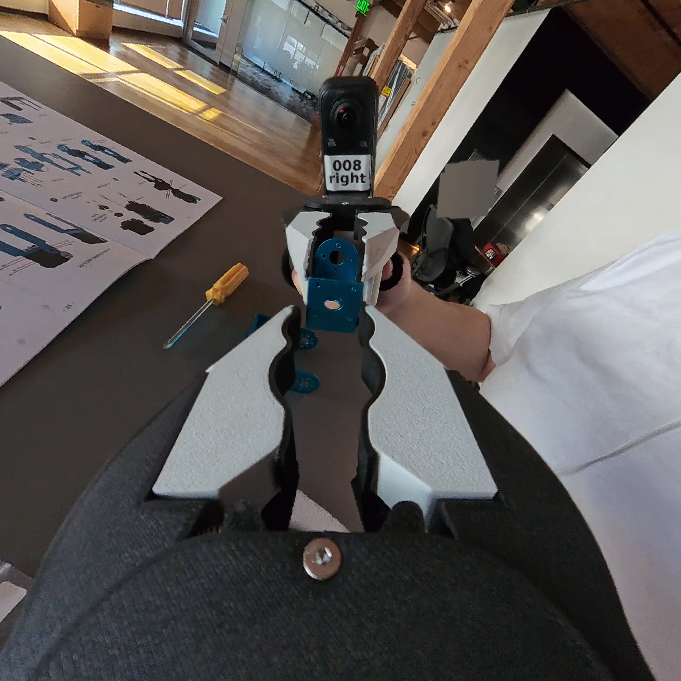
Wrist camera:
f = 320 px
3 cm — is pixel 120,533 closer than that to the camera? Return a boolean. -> False
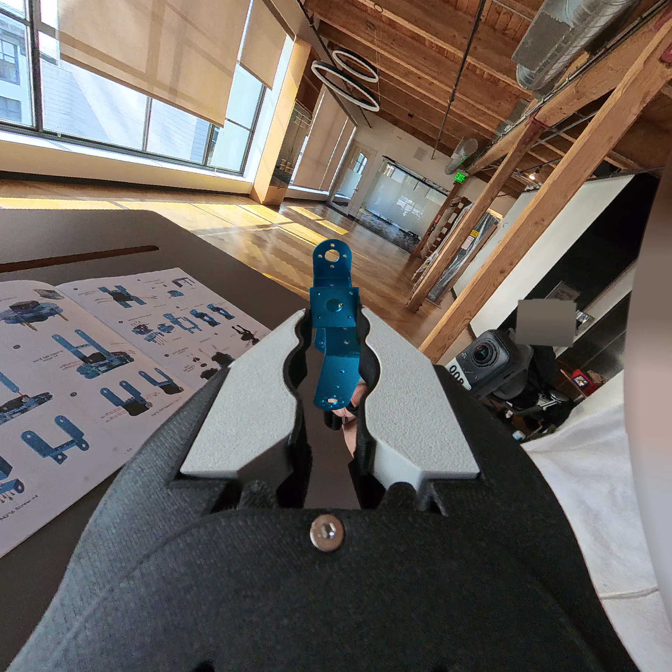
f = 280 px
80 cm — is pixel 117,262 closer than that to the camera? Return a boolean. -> True
